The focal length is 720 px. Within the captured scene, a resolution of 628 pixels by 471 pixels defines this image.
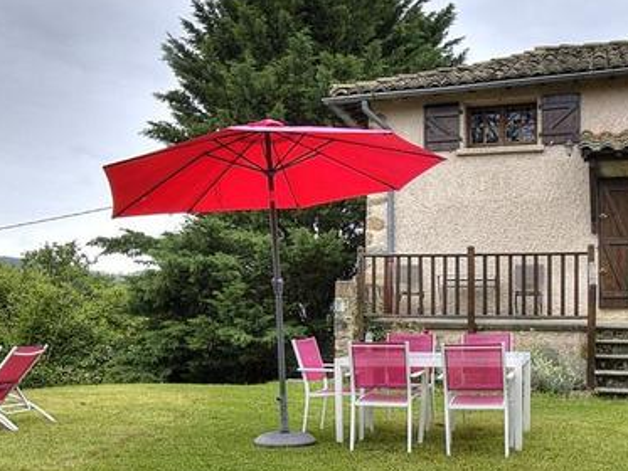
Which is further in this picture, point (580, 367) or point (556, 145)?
point (556, 145)

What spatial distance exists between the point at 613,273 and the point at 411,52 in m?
9.43

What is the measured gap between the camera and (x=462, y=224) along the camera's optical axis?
12.4 meters

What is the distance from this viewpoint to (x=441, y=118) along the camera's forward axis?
504 inches

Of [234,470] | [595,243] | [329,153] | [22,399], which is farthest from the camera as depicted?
[595,243]

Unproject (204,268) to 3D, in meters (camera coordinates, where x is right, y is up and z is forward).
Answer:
(-2.34, -0.76, 15.85)

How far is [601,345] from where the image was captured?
9.49 metres

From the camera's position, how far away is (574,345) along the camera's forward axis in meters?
9.58

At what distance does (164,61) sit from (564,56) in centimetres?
1122

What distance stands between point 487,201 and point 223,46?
10100mm

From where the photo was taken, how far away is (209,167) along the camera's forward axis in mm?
6354

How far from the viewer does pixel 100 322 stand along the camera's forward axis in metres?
14.4

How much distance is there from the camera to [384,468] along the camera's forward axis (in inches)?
195

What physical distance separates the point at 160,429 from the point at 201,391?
3405 mm

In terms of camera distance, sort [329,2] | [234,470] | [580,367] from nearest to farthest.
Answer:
1. [234,470]
2. [580,367]
3. [329,2]

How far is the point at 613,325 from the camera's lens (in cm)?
993

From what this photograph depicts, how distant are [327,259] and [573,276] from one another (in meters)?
5.89

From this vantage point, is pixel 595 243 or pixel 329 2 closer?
pixel 595 243

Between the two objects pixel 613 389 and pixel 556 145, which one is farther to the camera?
pixel 556 145

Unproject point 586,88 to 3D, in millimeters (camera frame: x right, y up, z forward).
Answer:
(4540, 2404, 12069)

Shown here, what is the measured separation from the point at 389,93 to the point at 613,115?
3.75 metres

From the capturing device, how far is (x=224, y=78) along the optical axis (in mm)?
18130

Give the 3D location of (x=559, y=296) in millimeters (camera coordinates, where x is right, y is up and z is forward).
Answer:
(3844, -966, 10992)
